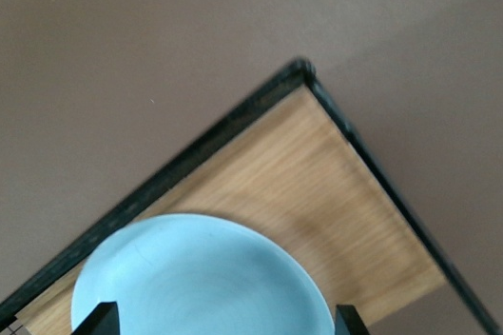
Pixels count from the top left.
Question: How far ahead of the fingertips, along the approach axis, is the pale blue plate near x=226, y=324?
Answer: 7.4 cm

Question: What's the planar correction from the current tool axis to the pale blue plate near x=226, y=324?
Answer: left: 0.7 cm, down: 4.4 cm

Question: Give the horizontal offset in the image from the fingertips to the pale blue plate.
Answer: left: 0.7 cm

